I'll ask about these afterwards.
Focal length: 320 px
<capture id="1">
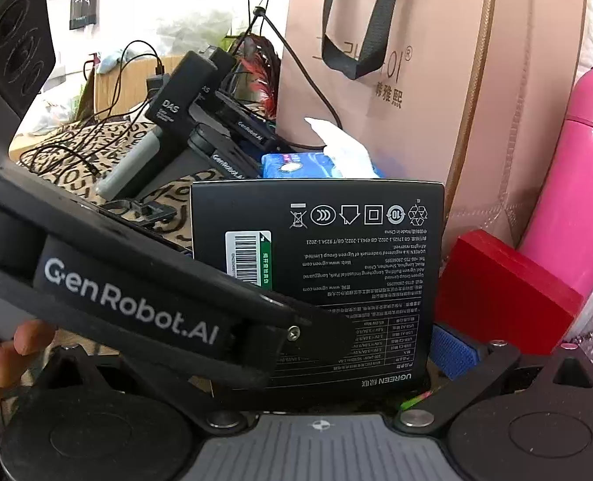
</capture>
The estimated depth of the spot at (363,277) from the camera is 0.113 metres.
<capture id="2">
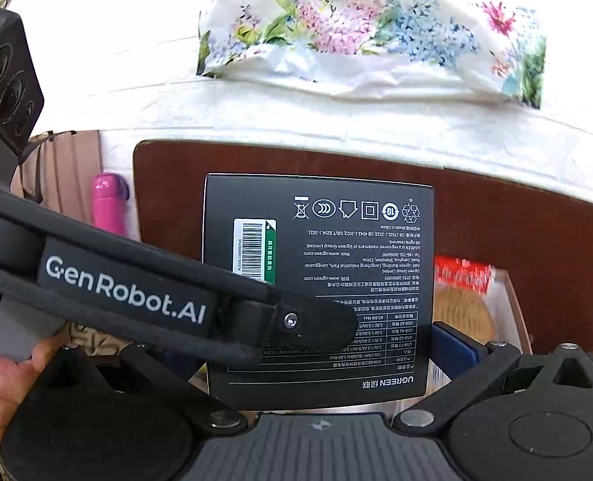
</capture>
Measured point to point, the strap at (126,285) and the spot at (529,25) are 0.432 metres apart.
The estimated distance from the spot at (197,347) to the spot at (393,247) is 0.087 metres.
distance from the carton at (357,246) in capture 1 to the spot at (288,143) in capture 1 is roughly 0.315 metres
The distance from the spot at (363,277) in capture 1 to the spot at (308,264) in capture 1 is 0.020 metres.
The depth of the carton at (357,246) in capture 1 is 0.111 metres.
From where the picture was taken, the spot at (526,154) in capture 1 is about 0.178 metres away.
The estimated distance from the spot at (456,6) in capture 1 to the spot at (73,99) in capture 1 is 1.190 metres.
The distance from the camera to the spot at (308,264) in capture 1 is 0.109 metres.
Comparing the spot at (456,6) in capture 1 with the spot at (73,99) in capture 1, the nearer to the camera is the spot at (456,6) in capture 1.
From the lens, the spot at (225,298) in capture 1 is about 0.072 metres away.
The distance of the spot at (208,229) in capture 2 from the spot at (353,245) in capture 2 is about 0.055 metres.
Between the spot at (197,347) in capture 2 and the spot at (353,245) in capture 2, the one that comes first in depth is the spot at (197,347) in capture 2.
